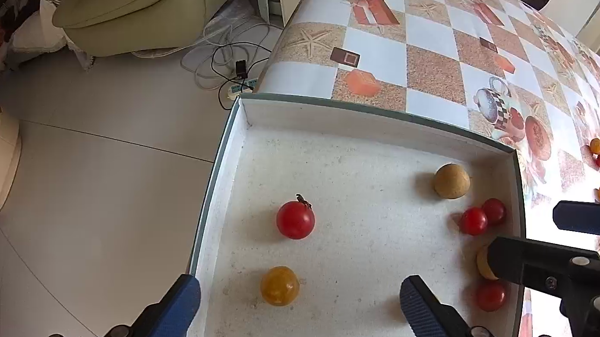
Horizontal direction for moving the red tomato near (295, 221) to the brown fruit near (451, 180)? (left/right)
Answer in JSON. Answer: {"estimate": "right"}
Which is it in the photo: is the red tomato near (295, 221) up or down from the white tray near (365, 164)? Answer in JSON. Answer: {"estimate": "down"}
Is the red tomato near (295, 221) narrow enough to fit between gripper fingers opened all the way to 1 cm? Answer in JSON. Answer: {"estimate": false}
